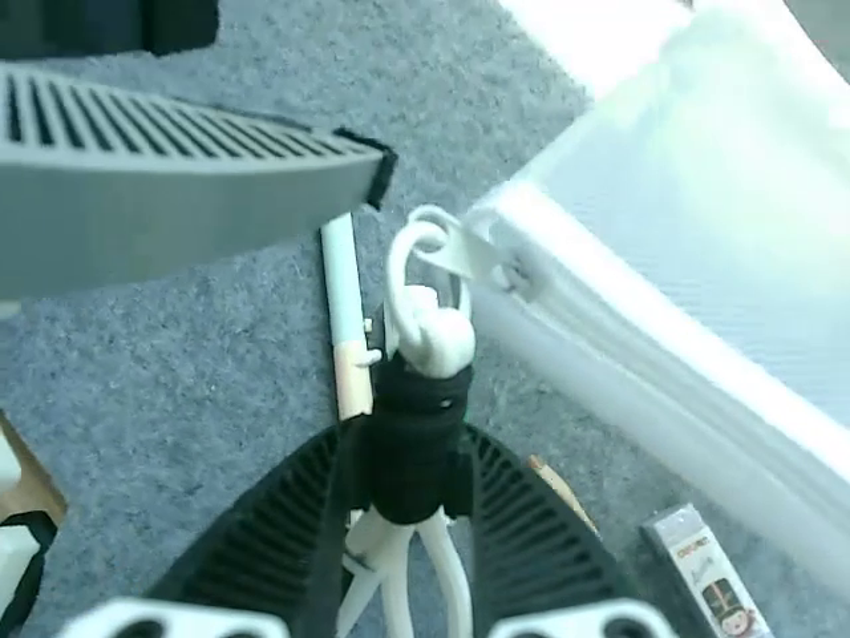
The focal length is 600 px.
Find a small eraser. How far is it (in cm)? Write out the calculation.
Position in the image: (680, 534)
Opposite edges: (688, 593), (732, 565)
Apparent size = √((732 − 688)² + (593 − 565)²) = 52 px
Real size ≈ 1.7 cm
Distance from the camera = focal length × real size ÷ apparent size = 600 × 1.7 ÷ 52 = 19.6 cm
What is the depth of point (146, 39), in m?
0.124
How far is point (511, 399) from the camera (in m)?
0.217
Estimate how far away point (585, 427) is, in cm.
21.5
